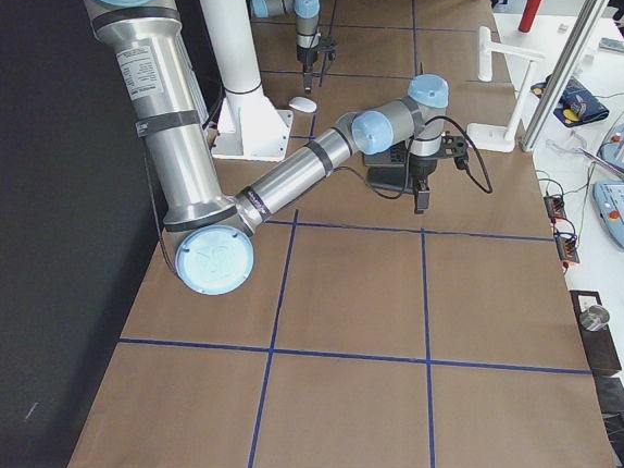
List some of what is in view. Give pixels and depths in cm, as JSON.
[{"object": "white computer mouse", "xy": [302, 103], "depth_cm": 156.5}, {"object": "orange black circuit board", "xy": [554, 205], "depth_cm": 138.4}, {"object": "metal cup", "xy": [595, 317], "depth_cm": 108.2}, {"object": "white desk lamp", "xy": [479, 136], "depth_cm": 145.3}, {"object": "red bottle", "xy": [534, 1], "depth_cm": 201.3}, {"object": "black box on desk", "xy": [594, 318], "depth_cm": 107.9}]
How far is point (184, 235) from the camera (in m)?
0.613
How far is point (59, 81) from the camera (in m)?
0.857
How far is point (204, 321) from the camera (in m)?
1.068
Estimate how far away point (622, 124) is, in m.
1.639
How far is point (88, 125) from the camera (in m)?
0.967
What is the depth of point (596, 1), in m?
1.021
